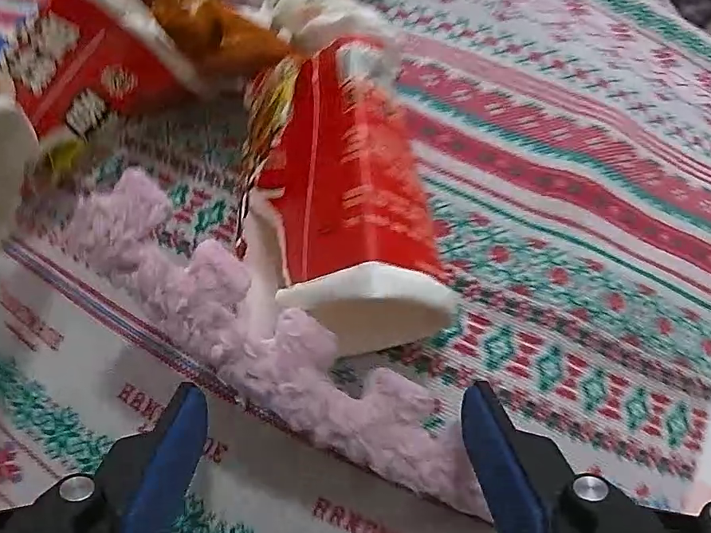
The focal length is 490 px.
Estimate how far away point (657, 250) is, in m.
0.160
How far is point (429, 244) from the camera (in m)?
0.132
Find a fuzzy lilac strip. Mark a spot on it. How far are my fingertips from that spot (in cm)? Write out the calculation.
Where the fingertips would meet: at (341, 406), depth ≈ 12.9 cm
Fuzzy lilac strip: at (193, 301), depth ≈ 12.1 cm
Forward = object depth - fingertip depth = 12.1 - 12.9 = -0.8 cm
Right of the fingertips ≈ -3.8 cm
Down from the fingertips ≈ -2.9 cm
Total distance = sqrt(forward^2 + right^2 + down^2) = sqrt((-0.8)^2 + (-3.8)^2 + (-2.9)^2) = 4.8 cm
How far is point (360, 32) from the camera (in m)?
0.178
